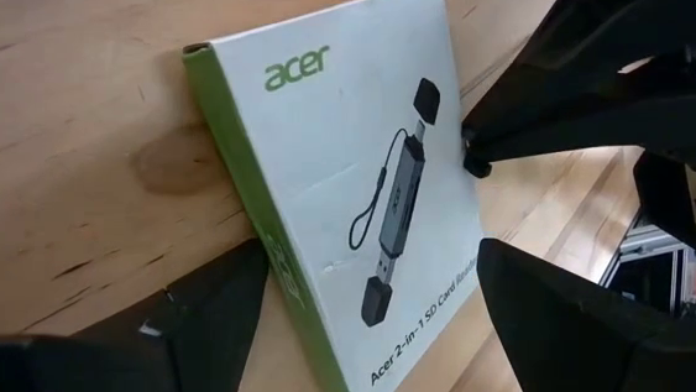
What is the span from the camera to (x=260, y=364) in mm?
116

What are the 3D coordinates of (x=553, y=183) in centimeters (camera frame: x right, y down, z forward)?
(12.5, -0.8, 24.3)

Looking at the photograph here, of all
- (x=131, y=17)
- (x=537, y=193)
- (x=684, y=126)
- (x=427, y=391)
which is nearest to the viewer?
(x=131, y=17)

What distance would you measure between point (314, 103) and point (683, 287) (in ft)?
1.861

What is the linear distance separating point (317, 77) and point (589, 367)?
0.078 metres

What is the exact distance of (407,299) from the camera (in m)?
0.130

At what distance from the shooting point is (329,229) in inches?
3.97

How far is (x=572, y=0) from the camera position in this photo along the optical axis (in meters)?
0.134

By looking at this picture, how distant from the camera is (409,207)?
0.124 m

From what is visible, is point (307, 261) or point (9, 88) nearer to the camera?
point (9, 88)

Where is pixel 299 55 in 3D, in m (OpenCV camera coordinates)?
(-0.011, -0.031, 0.088)

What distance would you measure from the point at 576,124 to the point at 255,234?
106 mm

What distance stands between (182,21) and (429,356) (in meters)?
0.158

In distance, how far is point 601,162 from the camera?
11.90 inches

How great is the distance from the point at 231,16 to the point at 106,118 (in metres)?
0.039

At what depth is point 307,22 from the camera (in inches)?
3.49

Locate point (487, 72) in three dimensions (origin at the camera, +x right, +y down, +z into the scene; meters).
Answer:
(0.062, -0.055, 0.178)

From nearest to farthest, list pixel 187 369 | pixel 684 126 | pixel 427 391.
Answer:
pixel 187 369, pixel 684 126, pixel 427 391

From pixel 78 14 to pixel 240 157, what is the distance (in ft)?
0.137

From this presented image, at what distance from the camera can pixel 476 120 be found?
141 mm

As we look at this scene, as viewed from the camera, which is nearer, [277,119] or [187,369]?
[187,369]

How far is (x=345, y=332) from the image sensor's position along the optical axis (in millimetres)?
111
